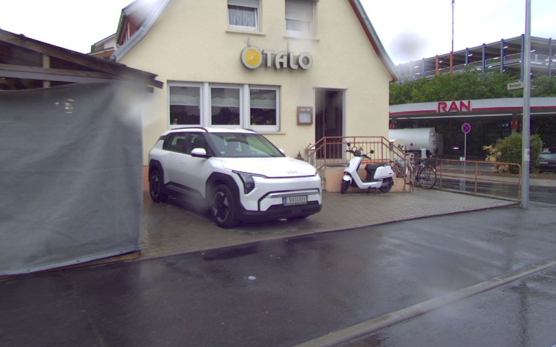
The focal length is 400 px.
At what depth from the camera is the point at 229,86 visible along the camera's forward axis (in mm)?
11070

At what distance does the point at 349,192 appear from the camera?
1116cm

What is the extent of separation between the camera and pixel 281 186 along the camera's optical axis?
618 cm

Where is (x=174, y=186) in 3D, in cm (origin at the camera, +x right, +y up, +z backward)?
(-204, -24, -780)

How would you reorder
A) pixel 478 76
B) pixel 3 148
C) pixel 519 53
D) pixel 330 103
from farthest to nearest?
pixel 519 53 → pixel 478 76 → pixel 330 103 → pixel 3 148

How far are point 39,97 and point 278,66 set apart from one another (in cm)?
813

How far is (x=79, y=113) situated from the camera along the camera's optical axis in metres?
4.04

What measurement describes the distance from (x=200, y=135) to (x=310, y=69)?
570 centimetres

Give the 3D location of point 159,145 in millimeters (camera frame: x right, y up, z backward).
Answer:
(-2613, 596, -8636)

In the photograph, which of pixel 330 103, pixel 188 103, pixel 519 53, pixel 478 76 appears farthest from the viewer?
pixel 519 53

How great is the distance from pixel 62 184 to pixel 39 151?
40 cm

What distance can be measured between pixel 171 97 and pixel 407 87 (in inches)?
2180

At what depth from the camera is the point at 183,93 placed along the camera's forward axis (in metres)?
10.8

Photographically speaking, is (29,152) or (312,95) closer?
(29,152)

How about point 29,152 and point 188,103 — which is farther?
point 188,103

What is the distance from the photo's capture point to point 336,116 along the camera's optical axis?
13.3 m

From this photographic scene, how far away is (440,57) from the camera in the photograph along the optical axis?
63.2 m

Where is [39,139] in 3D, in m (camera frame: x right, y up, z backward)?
(-2.41, 0.32, -3.83)

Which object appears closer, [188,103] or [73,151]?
[73,151]

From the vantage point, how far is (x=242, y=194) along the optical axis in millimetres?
5995

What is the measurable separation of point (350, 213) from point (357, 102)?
5.80m

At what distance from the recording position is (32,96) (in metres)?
3.77

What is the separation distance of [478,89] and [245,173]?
5171 cm
